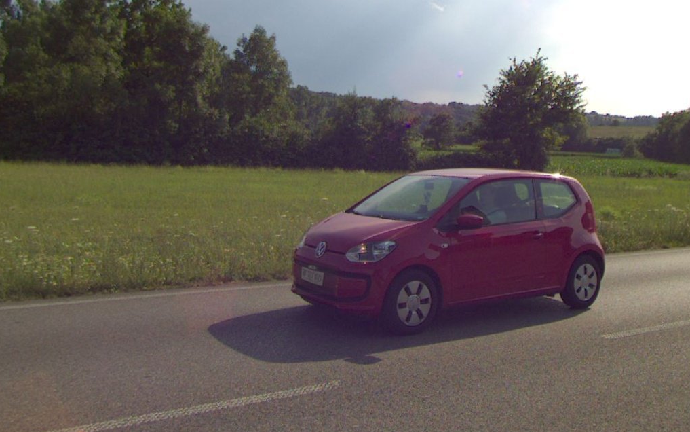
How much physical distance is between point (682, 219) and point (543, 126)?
4125 centimetres

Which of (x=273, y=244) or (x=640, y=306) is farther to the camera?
(x=273, y=244)

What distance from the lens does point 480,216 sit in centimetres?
660

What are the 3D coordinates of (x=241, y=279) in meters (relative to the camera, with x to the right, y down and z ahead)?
(-1.27, 0.75, 8.30)

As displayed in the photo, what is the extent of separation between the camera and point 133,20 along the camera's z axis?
59930mm

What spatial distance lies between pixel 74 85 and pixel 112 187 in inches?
1040

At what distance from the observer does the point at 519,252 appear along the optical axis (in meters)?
6.81

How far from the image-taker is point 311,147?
45111 millimetres

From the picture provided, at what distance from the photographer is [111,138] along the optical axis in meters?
40.5

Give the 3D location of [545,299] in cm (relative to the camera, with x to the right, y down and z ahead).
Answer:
(225, 89, 754)

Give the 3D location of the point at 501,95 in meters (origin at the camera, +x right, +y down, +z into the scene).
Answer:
(12.37, -9.22, 52.48)

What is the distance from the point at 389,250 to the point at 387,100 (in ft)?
135

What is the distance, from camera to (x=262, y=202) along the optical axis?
51.9 feet

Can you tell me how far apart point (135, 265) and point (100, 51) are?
4117cm

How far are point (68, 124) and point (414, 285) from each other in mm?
38159

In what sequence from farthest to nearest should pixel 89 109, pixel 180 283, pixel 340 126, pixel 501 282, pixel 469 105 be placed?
pixel 469 105
pixel 340 126
pixel 89 109
pixel 180 283
pixel 501 282

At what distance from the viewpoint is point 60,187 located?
53.3 ft

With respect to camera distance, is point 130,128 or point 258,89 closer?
point 130,128

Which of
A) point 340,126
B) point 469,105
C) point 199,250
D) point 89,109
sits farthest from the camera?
point 469,105

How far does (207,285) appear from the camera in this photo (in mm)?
7869

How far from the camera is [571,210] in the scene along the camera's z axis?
7.29 meters

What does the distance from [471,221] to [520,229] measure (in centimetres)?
65

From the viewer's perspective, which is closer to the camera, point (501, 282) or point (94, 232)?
point (501, 282)
